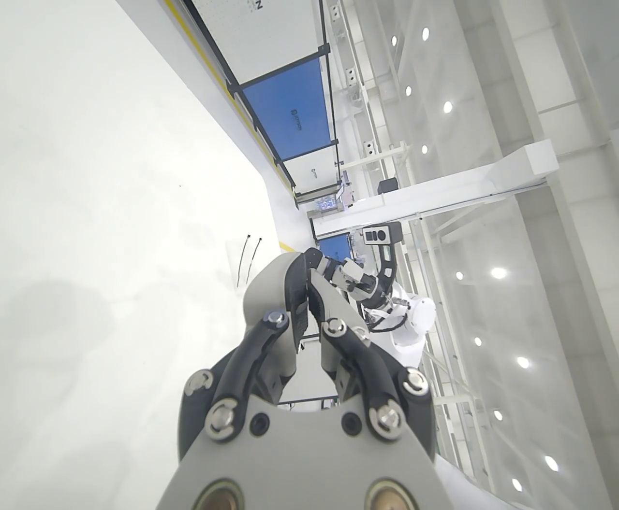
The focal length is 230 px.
The additional distance from the camera to the spot at (466,370), beyond the spot at (479,138), is 1.6m.
Looking through the camera, the spot at (534,66) is about 2.0m away.
The depth at the spot at (524,340) is 3.0m.
